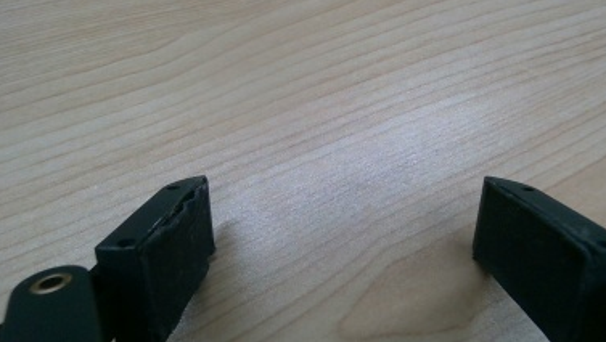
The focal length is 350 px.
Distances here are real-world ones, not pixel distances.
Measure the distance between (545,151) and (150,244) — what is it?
0.12m

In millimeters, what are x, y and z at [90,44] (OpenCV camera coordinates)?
(-89, -54, 148)

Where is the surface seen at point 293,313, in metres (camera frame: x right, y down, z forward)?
(-0.003, 0.039, 0.094)

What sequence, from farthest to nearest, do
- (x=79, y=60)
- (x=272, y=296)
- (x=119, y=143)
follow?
1. (x=79, y=60)
2. (x=119, y=143)
3. (x=272, y=296)

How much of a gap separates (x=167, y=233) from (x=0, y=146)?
0.325 feet

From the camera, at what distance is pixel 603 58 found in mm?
139

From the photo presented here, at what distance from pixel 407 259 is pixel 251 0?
0.431ft

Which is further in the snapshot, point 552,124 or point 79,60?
point 79,60

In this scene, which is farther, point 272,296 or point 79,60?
point 79,60

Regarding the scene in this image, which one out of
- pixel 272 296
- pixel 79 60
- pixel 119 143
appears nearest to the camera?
pixel 272 296

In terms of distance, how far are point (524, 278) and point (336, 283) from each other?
4.7 cm

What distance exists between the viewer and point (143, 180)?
11.5cm

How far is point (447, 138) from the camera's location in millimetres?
121

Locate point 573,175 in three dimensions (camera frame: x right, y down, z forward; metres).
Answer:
(0.089, 0.002, 0.113)

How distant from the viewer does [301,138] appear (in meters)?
0.12

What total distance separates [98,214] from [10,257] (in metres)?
0.03

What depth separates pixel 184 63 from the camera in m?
0.14

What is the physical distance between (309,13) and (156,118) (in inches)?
3.17

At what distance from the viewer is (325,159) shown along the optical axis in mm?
118

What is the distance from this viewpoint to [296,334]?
0.09 metres

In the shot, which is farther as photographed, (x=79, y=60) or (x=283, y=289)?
(x=79, y=60)

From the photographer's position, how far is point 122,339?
65mm

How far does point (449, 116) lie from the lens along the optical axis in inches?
4.96
